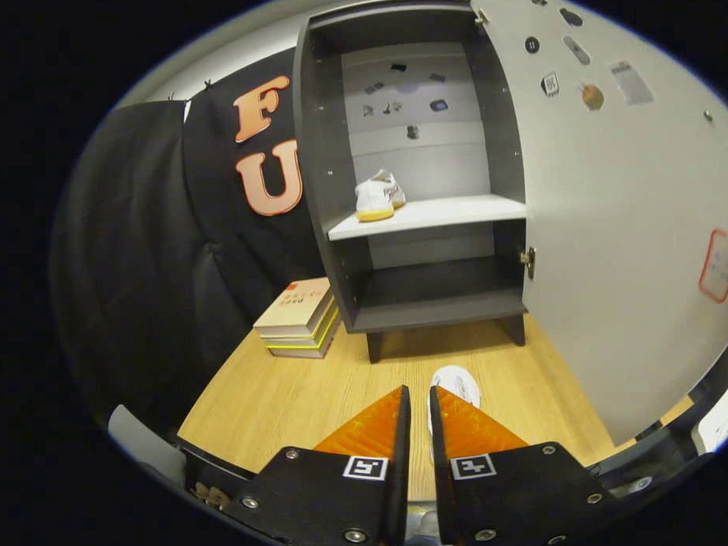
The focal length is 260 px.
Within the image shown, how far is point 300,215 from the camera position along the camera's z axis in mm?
872

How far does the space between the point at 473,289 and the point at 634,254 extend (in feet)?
1.210

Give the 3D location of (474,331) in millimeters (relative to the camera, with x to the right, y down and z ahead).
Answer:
(244, 153, 524)

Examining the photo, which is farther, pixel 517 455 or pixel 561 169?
pixel 561 169

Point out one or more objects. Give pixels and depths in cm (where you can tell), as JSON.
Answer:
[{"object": "yellowish sole", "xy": [375, 214], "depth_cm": 40.7}, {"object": "wooden worktop", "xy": [276, 397], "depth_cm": 46.0}, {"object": "black cloth wall", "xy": [144, 265]}]

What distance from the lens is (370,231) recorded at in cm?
39.9

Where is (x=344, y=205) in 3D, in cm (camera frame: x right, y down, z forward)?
(-4.4, -15.6, 50.7)

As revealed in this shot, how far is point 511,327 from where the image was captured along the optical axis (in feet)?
1.473

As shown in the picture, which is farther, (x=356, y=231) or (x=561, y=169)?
(x=356, y=231)

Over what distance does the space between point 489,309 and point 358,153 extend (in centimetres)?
53.0

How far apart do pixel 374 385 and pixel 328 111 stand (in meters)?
0.635

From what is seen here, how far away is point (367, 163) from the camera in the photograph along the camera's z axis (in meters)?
0.610

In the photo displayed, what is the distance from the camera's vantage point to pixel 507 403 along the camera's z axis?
312 mm

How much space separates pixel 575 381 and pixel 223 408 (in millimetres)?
718

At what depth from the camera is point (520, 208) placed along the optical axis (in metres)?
0.356

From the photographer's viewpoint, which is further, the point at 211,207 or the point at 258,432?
the point at 211,207

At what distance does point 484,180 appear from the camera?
0.574m

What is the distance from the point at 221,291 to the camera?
97.2 centimetres
